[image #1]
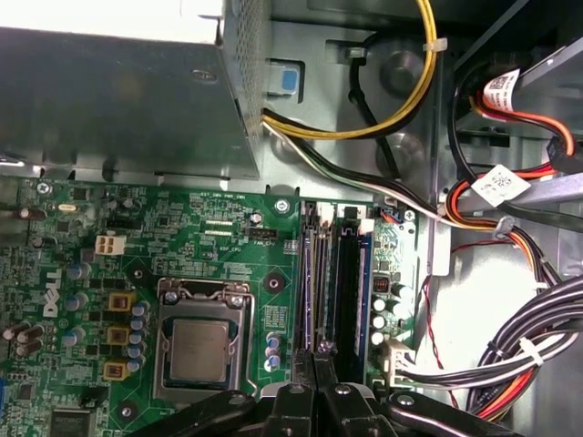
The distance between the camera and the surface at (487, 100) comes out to sixteen centimetres.
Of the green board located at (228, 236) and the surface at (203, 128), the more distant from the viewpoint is the green board located at (228, 236).
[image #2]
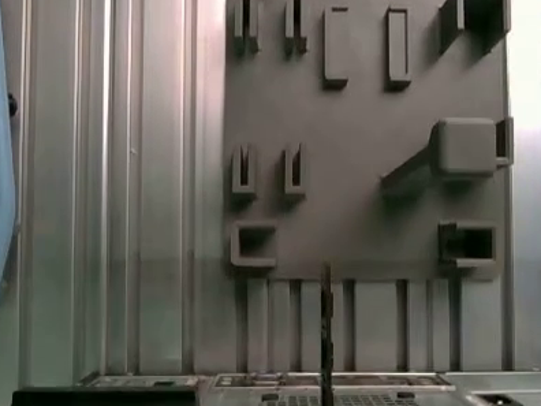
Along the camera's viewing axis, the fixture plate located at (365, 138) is forty centimetres out.
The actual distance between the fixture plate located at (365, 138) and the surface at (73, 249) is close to twenty-three centimetres.
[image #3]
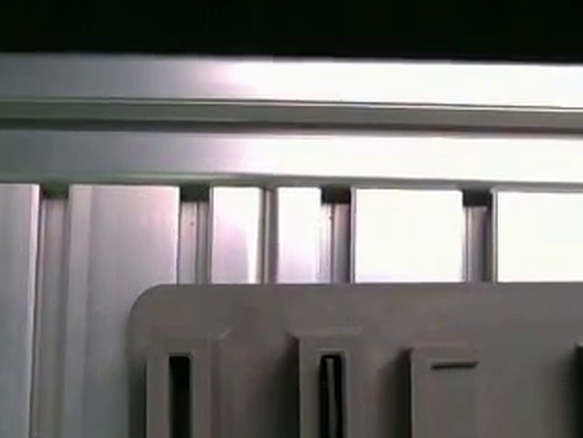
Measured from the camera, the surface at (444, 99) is twenty-one centimetres away.
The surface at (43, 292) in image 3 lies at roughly twenty centimetres from the camera.
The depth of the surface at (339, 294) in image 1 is nineteen centimetres.
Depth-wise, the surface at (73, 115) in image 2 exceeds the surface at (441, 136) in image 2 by fifteen centimetres.
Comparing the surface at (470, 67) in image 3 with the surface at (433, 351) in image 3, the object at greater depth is the surface at (470, 67) in image 3.
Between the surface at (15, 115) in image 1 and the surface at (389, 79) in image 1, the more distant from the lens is the surface at (389, 79) in image 1.
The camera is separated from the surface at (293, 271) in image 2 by thirty-nine centimetres.
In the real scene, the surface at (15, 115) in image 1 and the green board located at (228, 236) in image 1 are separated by eleven centimetres, point to point.
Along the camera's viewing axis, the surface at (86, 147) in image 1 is fifteen centimetres out.
